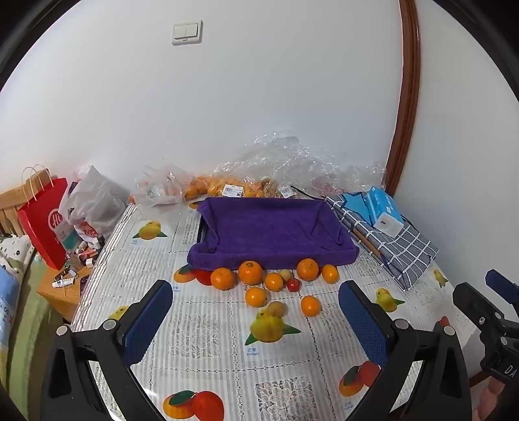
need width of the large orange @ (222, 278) I'd estimate 4.2 centimetres.
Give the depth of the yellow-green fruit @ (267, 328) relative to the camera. Approximately 27.8 centimetres.
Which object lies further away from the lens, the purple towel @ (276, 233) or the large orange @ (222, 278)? I think the purple towel.
